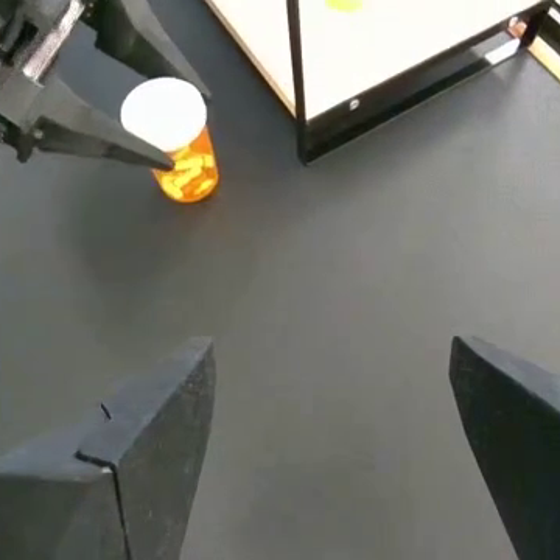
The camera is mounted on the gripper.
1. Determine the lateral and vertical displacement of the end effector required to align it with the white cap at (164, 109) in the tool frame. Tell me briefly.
It's 8.6 cm to the left and 4.4 cm up.
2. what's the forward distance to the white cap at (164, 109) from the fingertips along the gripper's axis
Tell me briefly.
That'd be 20.0 cm.
